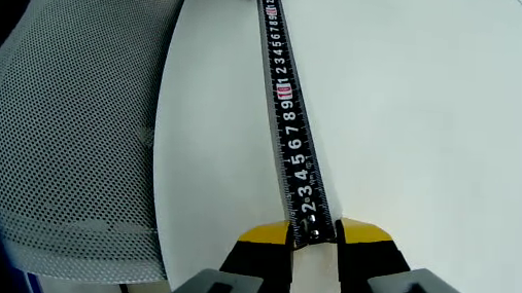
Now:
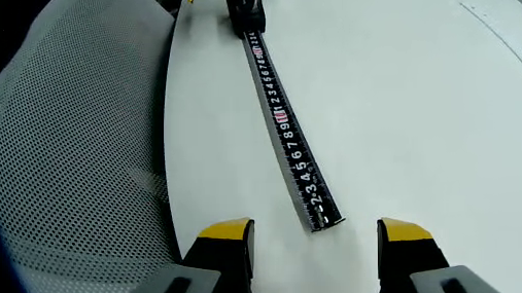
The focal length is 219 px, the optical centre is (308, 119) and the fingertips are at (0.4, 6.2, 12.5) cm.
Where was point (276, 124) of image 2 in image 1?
[276, 102]
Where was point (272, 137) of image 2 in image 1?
[272, 115]
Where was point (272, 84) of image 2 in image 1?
[281, 51]
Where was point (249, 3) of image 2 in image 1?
out of view
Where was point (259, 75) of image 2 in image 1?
[268, 39]
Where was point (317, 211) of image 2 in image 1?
[306, 223]
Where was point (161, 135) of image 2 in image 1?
[156, 99]
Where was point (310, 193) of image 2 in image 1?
[303, 197]
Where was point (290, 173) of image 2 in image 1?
[283, 167]
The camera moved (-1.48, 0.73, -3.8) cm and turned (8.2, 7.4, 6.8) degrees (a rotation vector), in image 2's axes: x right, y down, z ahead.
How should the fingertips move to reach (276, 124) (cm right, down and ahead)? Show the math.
Match in image 1: (276, 102)
Lens distortion: small
Without the rotation = (276, 102) rotated by (-8.2, -7.4, -6.8) degrees = (246, 139)
Parallax in x = 246 - 276 = -30 px
Pixels from centre = 246 - 308 = -62 px
Depth = (focal length * move right - pixels from centre * move ahead) / parallax = (219 * (-1.48) - (-62) * (-3.8)) / (-30) = (-324.12 - 235.6) / (-30) = -559.72 / (-30) = 18.7 cm
Right of the camera = (x - centre x) * depth / focal length = (276 - 308) * 18.7 / 219 = -2.7 cm
Down from the camera = (y - centre y) * depth / focal length = (124 - 119) * 18.7 / 219 = 0.4 cm
From the fingertips = (right, down, depth) - fingertips = (-2.7, 0.4, 18.7) - (0.4, 6.2, 12.5) = (-3.1, -5.8, 6.2) cm
Is that point where the fingertips would close? no
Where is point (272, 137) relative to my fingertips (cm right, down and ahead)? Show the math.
Match in image 1: (272, 115)
Lens distortion: small
Without the rotation = (272, 115) rotated by (-8.2, -7.4, -6.8) degrees = (243, 153)
Parallax in x = 243 - 272 = -29 px
Pixels from centre = 243 - 308 = -65 px
Depth = (focal length * move right - pixels from centre * move ahead) / parallax = (219 * (-1.48) - (-65) * (-3.8)) / (-29) = (-324.12 - 247) / (-29) = -571.12 / (-29) = 19.7 cm
Right of the camera = (x - centre x) * depth / focal length = (272 - 308) * 19.7 / 219 = -3.2 cm
Down from the camera = (y - centre y) * depth / focal length = (137 - 119) * 19.7 / 219 = 1.6 cm
From the fingertips = (right, down, depth) - fingertips = (-3.2, 1.6, 19.7) - (0.4, 6.2, 12.5) = (-3.6, -4.6, 7.2) cm
Is that point where the fingertips would close? no
